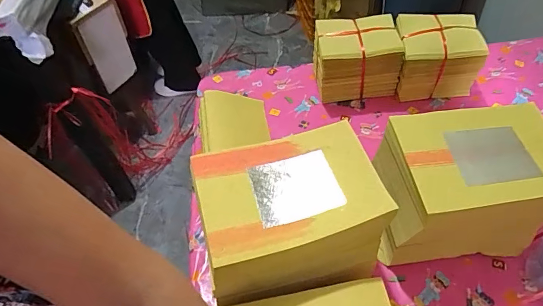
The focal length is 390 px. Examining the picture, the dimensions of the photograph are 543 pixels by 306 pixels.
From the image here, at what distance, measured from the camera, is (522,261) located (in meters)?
0.573

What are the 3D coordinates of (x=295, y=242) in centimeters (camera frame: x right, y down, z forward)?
(2.9, 10.4, 45.8)

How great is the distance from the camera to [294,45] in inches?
83.37

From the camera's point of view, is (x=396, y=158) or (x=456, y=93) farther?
(x=456, y=93)

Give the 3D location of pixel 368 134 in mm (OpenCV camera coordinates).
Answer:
(198, -38, 767)

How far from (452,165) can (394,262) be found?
19.9 cm

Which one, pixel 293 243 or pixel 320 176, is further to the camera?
pixel 320 176

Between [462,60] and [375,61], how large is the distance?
0.545ft

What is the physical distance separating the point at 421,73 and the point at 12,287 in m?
0.703

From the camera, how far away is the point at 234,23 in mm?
2334

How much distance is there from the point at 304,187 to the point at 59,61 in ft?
4.123

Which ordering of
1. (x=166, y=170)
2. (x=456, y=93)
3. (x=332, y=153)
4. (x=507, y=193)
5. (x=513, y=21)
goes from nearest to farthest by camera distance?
(x=507, y=193), (x=332, y=153), (x=456, y=93), (x=513, y=21), (x=166, y=170)

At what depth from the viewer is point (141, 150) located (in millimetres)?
1700

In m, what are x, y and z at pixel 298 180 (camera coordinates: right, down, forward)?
(0.037, 0.036, 0.512)

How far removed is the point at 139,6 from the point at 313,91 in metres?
1.059

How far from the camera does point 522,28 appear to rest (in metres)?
1.394

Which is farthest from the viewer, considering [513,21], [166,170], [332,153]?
[166,170]

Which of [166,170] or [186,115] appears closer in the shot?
[166,170]

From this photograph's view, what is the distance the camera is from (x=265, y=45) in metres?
2.148

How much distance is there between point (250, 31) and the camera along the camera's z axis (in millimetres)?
2347

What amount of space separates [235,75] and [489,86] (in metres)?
0.574

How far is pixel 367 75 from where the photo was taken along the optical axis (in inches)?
30.45

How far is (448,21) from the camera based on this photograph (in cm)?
73.9
